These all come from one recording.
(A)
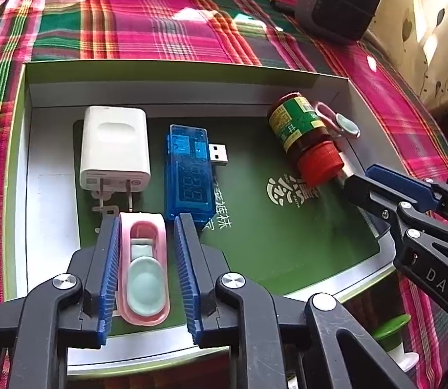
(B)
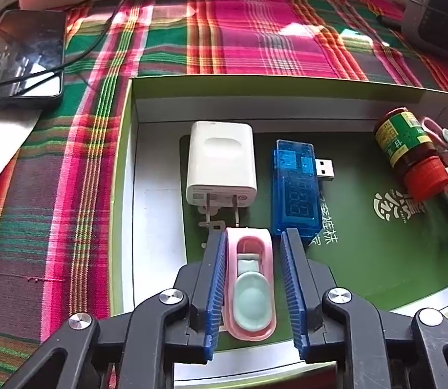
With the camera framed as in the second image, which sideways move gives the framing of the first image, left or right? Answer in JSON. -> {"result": "right"}
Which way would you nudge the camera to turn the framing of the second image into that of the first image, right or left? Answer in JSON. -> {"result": "right"}
